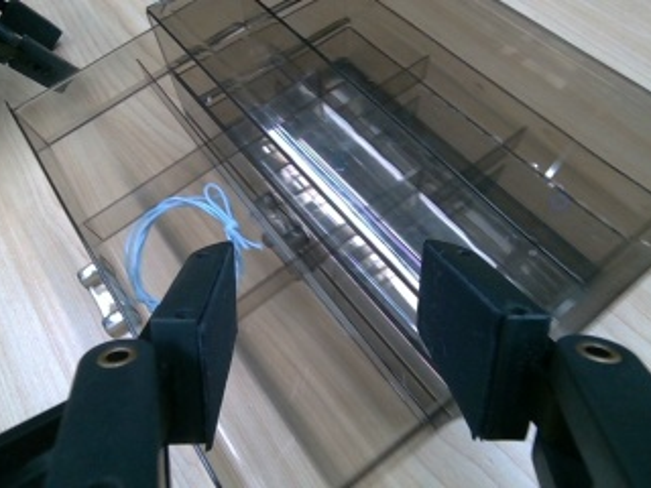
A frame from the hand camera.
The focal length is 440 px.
Q: Tell me how far into the scene the point at x=426, y=74 sits, measured from the camera.
A: 27.7 centimeters
Q: Where along the depth axis is the point at x=599, y=133, counting from the camera?
A: 21.2 centimeters
Q: Depth reading at the point at x=9, y=78?
A: 34.3 centimeters
Q: Give the depth of the point at x=643, y=192 relative to the camera.
A: 21.1 centimeters
Q: Compute the norm of the vector from the point at x=9, y=78 to the point at x=253, y=299.
A: 29.1 centimeters
